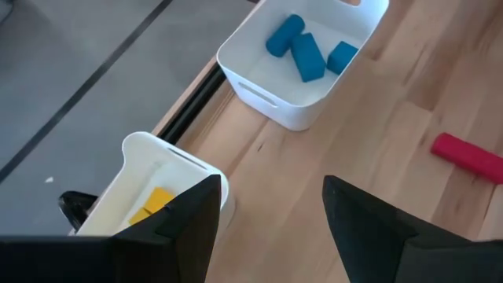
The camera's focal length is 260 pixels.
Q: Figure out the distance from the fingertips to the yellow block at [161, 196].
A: 24.8 centimetres
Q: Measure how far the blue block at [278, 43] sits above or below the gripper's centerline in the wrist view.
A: up: 6.6 centimetres
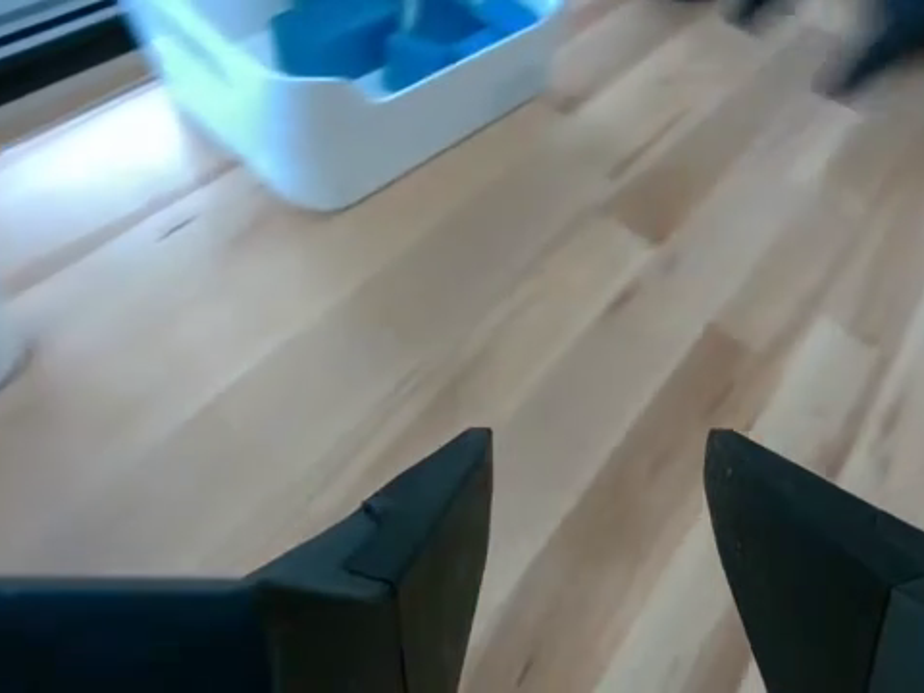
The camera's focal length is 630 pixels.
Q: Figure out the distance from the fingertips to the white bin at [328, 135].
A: 20.8 centimetres
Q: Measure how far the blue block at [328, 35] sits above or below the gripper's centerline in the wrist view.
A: up: 9.9 centimetres
